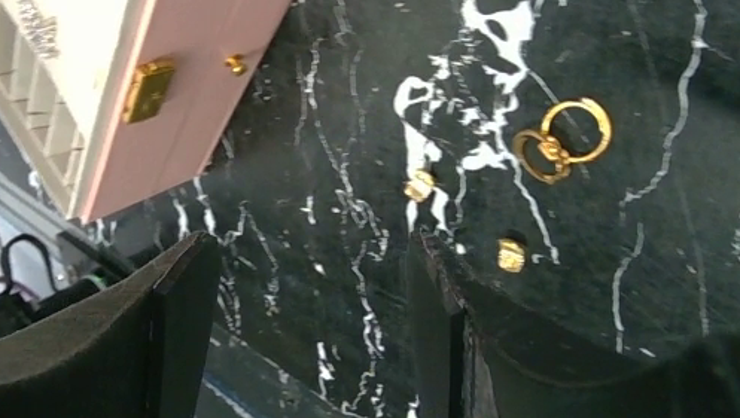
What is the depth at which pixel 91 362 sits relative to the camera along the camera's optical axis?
0.075m

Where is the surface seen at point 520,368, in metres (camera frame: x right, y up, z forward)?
(0.016, -0.017, 0.069)

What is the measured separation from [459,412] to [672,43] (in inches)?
5.76

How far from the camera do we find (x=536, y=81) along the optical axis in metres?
0.221

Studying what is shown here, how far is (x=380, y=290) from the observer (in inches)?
12.65

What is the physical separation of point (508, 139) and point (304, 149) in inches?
4.51

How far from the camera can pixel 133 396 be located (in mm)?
87

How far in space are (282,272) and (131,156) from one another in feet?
0.369

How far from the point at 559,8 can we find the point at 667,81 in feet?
0.132

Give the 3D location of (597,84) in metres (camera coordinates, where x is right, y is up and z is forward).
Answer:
(0.073, 0.040, 0.208)

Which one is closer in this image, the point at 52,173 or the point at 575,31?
the point at 575,31

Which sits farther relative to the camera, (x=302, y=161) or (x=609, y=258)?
(x=302, y=161)

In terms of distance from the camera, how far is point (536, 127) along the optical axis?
0.228 meters

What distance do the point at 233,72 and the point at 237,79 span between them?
22 millimetres

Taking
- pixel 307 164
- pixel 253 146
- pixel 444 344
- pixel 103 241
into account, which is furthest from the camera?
pixel 103 241

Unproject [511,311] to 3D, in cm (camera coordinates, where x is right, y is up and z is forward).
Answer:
(2.1, -1.5, 9.6)

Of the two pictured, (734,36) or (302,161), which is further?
(302,161)

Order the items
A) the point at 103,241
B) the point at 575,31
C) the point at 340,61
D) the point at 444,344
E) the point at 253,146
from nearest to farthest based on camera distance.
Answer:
the point at 444,344 → the point at 575,31 → the point at 340,61 → the point at 253,146 → the point at 103,241

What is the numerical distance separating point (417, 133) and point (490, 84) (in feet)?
0.138

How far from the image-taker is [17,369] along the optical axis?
0.224 ft

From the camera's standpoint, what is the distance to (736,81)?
7.14 inches

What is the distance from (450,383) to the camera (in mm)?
94

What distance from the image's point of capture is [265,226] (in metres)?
0.367
